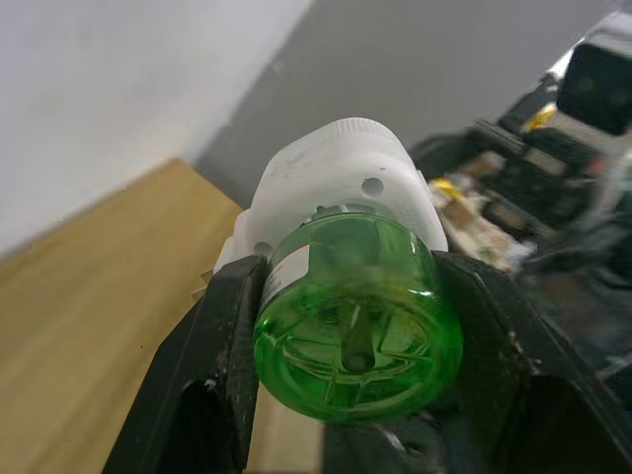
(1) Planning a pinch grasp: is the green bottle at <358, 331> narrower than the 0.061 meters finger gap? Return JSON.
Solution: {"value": true}
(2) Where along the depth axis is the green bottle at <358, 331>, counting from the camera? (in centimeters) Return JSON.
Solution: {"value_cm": 7.8}
